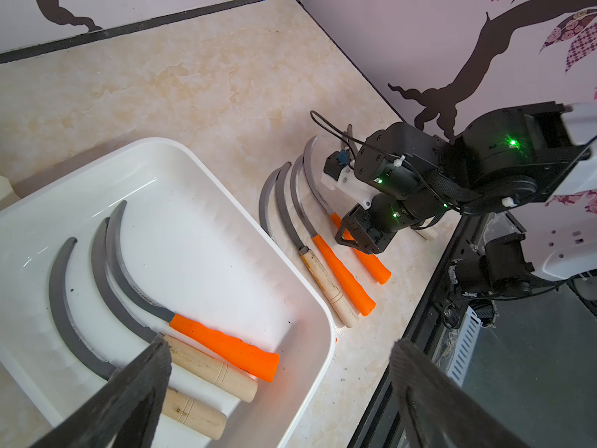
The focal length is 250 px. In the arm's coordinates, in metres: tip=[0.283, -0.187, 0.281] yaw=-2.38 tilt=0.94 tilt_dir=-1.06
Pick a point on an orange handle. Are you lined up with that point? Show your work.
Orange handle: at (222, 344)
Where the gripper would land, going straight down: (212, 343)
Offset right in the image ≈ 0.013 m
Offset up in the image ≈ -0.002 m
Image right, in the arm's axes = (cos(yaw), sin(yaw)) = (cos(-2.38), sin(-2.38)) = (-0.724, -0.690)
Image up, in the arm's axes = (-sin(yaw), cos(yaw)) = (0.690, -0.724)
Move = offset right × image right + offset up × image up = 0.013 × (-0.724, -0.690) + (-0.002) × (0.690, -0.724) = (-0.011, -0.008) m
Target = tip + move = (0.283, -0.187) + (-0.011, -0.008) = (0.272, -0.195) m
Length of the move = √((-0.011)² + (-0.008)²) = 0.014 m
Lined up (within 0.02 m)? 0.014 < 0.02, so yes
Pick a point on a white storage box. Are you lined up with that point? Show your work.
White storage box: at (319, 322)
Where the gripper would land, going straight down: (212, 343)
Offset right in the image ≈ 0.134 m
Offset up in the image ≈ 0.023 m
Image right, in the arm's axes = (cos(yaw), sin(yaw)) = (cos(-2.38), sin(-2.38)) = (-0.724, -0.690)
Image up, in the arm's axes = (-sin(yaw), cos(yaw)) = (0.690, -0.724)
Move = offset right × image right + offset up × image up = 0.134 × (-0.724, -0.690) + 0.023 × (0.690, -0.724) = (-0.081, -0.109) m
Target = tip + move = (0.283, -0.187) + (-0.081, -0.109) = (0.202, -0.296) m
Length of the move = √((-0.081)² + (-0.109)²) = 0.136 m
Lined up (within 0.02 m)? 0.136 ≥ 0.02, so no
